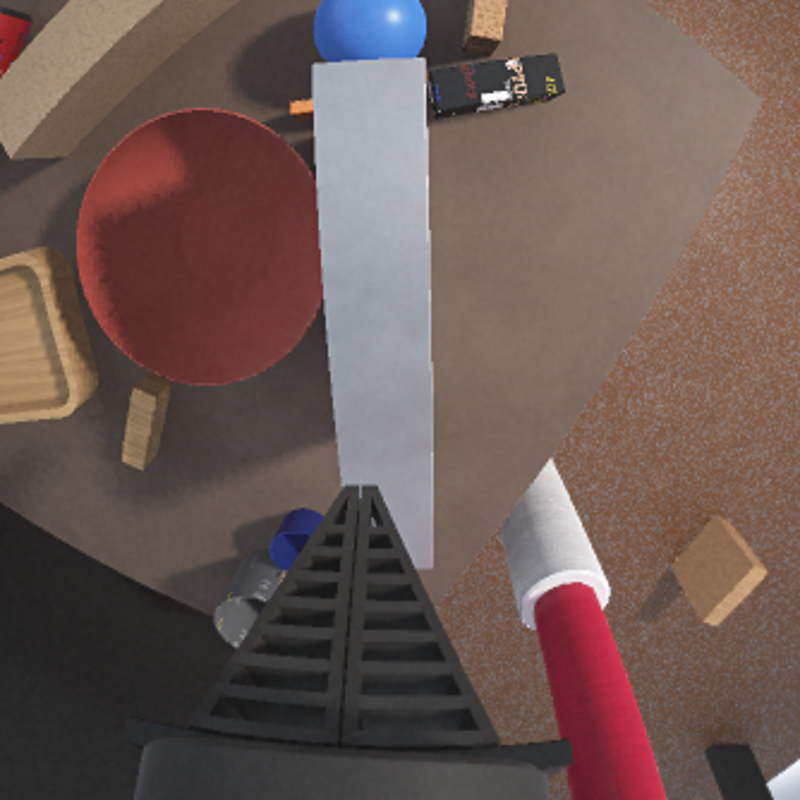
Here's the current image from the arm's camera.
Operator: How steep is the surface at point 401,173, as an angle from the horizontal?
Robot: roughly 0°
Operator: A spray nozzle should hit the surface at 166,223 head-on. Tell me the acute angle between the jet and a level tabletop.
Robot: roughly 53°
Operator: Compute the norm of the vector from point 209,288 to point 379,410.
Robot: roughly 8.5 inches
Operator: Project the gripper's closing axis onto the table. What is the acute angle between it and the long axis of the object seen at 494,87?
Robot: roughly 14°
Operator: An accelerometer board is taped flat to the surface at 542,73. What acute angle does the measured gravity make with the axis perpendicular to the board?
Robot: roughly 0°
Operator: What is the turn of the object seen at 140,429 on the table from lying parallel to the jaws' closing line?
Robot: roughly 68°
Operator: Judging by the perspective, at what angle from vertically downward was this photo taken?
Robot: roughly 24°
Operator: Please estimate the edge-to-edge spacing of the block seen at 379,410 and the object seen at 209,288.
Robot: roughly 0.5 inches
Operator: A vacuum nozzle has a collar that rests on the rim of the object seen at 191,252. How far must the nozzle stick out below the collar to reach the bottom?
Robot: roughly 2.6 inches
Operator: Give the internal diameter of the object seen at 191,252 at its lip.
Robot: roughly 6.4 inches
